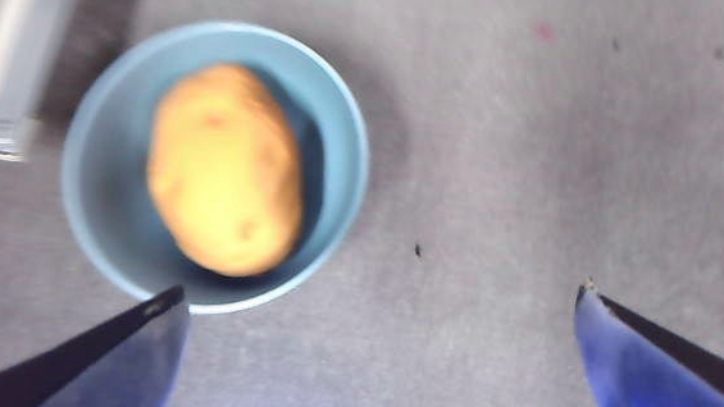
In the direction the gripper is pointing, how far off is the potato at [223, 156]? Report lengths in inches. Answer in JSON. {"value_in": 4.4}
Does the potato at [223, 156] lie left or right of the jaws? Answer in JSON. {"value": "left"}
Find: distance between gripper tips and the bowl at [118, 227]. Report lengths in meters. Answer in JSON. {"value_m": 0.160}
